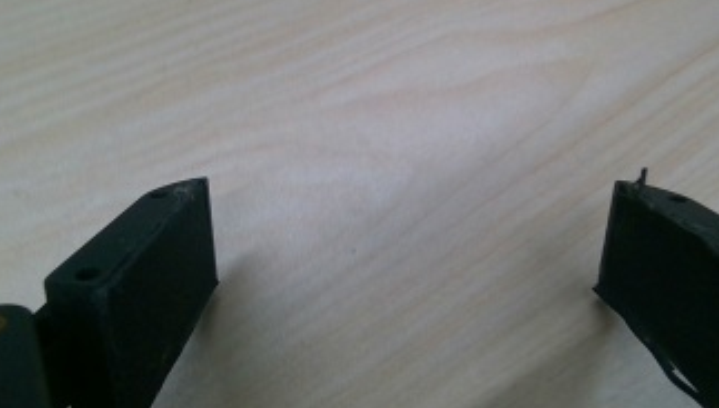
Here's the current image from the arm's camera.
<question>Which one is less deep in the scene, the point at (321, 402) or the point at (321, 25)? Answer in a sentence.</question>
<answer>Pretty sure it's the point at (321, 402).</answer>
<question>When you look at this photo, can you tell me which of the two, the point at (119, 43) or the point at (575, 241), is positioned farther away from the camera that took it? Answer in a sentence.</question>
<answer>The point at (119, 43) is farther.</answer>
<question>Find the depth of the point at (290, 150). Report lengths in centimetres. Tell me briefly.</question>
<answer>About 12.1cm from the camera.</answer>
<question>For the log: distance between the point at (210, 47) and the point at (575, 241)? Report lengths in centimetres. Answer in a sentence.</question>
<answer>It's about 11.0cm.</answer>
<question>the depth at the point at (210, 47)? Report lengths in centimetres. Answer in a sentence.</question>
<answer>Its depth is about 13.8cm.</answer>
